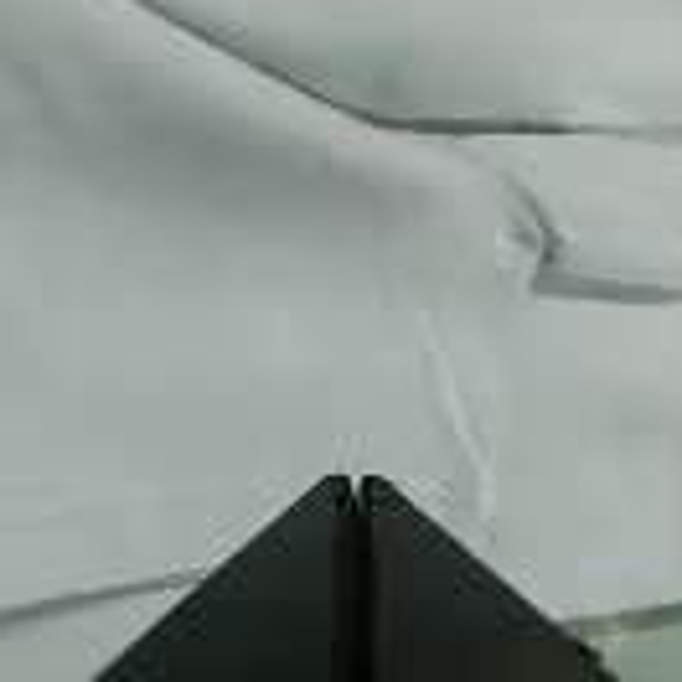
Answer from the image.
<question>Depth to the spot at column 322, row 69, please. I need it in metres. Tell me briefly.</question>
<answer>The depth of the spot at column 322, row 69 is 0.272m.</answer>
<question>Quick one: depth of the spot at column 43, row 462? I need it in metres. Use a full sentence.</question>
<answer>The spot at column 43, row 462 has a depth from the camera of 0.245m.</answer>
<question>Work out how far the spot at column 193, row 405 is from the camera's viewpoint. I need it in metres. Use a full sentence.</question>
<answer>Along the camera's viewing axis, the spot at column 193, row 405 is 0.261m out.</answer>
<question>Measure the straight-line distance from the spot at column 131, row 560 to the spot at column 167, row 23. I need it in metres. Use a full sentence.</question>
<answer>The Euclidean distance from the spot at column 131, row 560 to the spot at column 167, row 23 measures 0.110m.</answer>
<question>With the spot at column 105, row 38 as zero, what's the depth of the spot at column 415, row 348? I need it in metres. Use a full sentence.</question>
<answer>Seen from the camera, the spot at column 415, row 348 lies further off than the spot at column 105, row 38 by about 0.045m.</answer>
